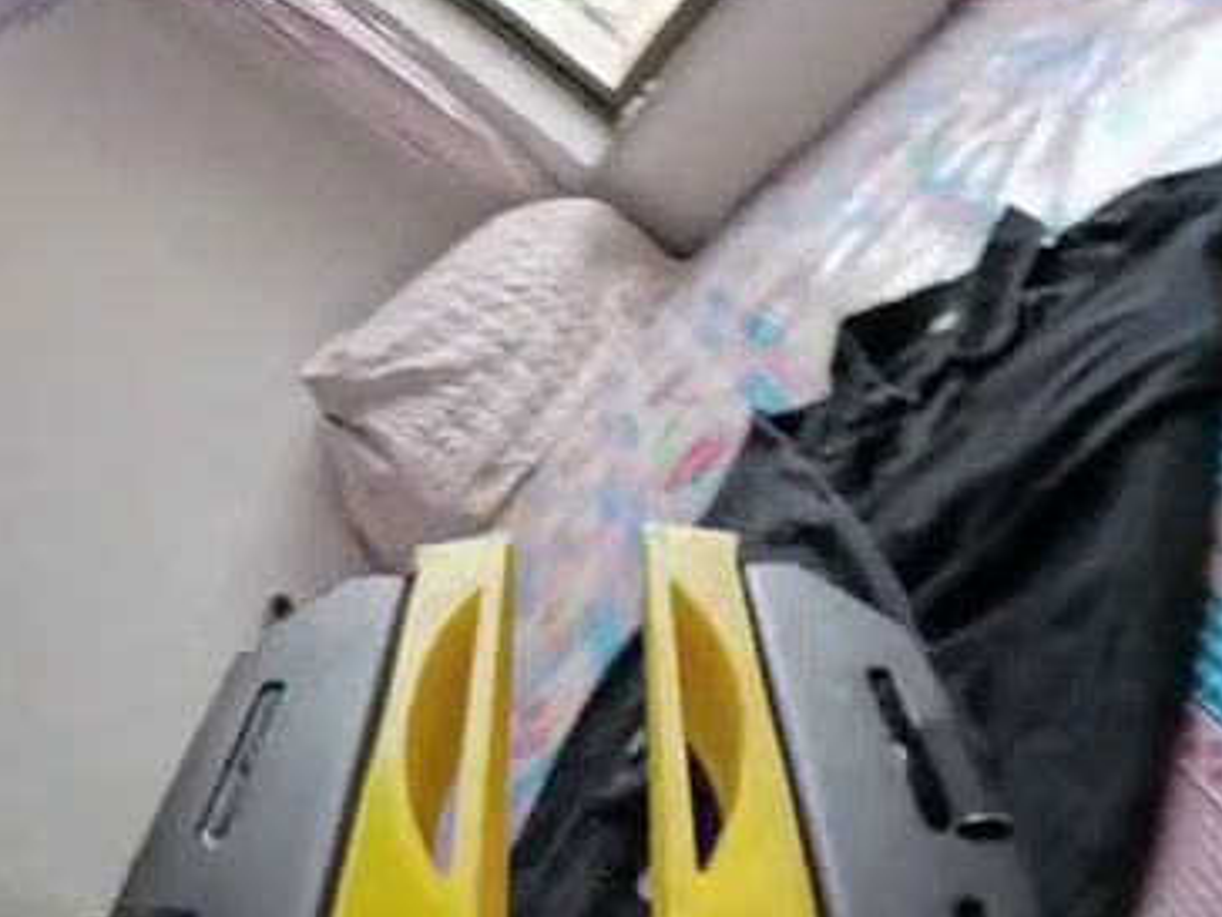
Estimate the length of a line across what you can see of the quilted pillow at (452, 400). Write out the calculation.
True span ≈ 117.3 cm
Endpoints: (335, 489), (657, 246)
Apparent span = √((657 − 335)² + (489 − 246)²) = 403 px
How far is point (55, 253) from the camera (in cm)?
255.8
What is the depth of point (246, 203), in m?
2.77
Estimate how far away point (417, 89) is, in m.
2.63
